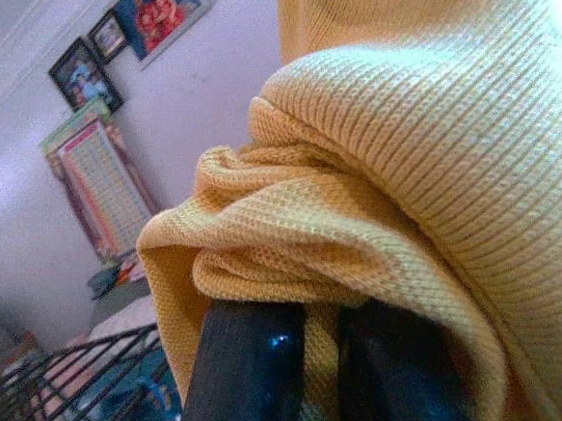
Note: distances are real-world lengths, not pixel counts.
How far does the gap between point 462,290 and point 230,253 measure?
0.123ft

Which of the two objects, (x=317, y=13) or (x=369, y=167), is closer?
(x=369, y=167)

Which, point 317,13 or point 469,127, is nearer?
point 469,127

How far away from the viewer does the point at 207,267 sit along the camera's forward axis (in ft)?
0.226

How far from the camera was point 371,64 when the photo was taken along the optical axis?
6.0 cm

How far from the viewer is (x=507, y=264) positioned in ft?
0.188

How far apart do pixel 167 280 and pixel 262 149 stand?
36 millimetres

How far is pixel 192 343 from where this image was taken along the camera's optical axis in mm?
82

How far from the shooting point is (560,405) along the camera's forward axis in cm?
6.3

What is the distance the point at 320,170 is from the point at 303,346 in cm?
2.9

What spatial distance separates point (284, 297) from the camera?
6.2 cm

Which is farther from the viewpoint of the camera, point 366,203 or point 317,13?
point 317,13

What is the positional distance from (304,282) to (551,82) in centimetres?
4.9

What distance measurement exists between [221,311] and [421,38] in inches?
2.25

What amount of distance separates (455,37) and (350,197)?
0.032 metres

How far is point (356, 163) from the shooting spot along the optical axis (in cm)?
6.0

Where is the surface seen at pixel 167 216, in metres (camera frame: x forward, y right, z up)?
(0.077, -0.023, -0.001)

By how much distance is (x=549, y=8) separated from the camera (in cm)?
5.9

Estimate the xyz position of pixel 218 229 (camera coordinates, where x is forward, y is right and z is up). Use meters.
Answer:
(0.065, -0.011, -0.003)

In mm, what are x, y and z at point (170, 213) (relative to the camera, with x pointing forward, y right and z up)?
(77, -22, -1)

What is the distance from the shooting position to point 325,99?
60 millimetres
